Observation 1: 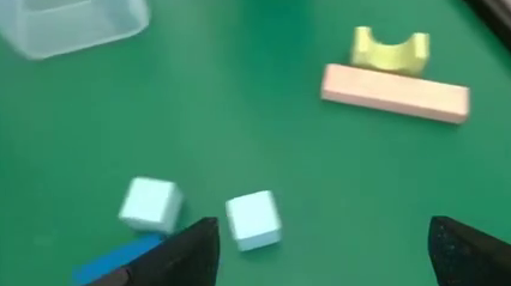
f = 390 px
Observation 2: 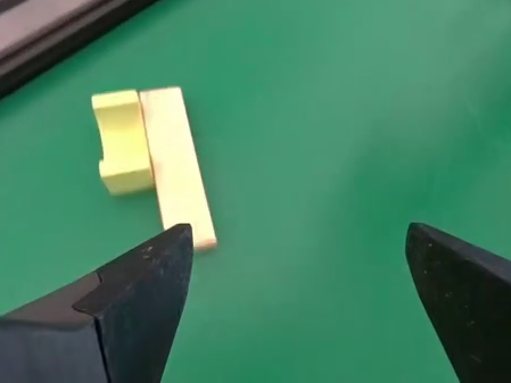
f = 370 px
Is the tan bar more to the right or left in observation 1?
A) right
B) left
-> A)
